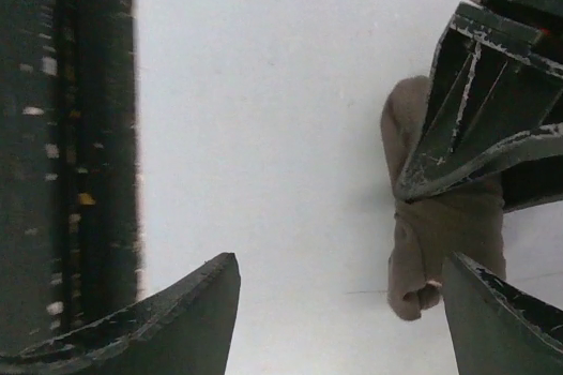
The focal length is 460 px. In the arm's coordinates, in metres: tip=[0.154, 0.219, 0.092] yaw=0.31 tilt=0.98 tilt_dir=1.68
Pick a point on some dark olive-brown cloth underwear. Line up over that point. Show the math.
Dark olive-brown cloth underwear: at (446, 224)
Spot straight below the gripper: (295, 254)
Offset right in the picture ≈ 0.056 m
Offset up in the picture ≈ 0.014 m
Picture right, in the arm's axes = (cos(yaw), sin(yaw)) = (cos(0.31), sin(0.31)) = (0.952, 0.305)
Picture up, in the arm's axes = (-sin(yaw), cos(yaw)) = (-0.305, 0.952)
Move = offset right × picture right + offset up × picture up = 0.056 × (0.952, 0.305) + 0.014 × (-0.305, 0.952) = (0.049, 0.030) m
Goal = tip + move = (0.154, 0.219) + (0.049, 0.030) = (0.203, 0.249) m
Length of the move = √(0.049² + 0.030²) = 0.057 m
Lined up to begin with (within 0.02 m)? 0.057 ≥ 0.02, so no
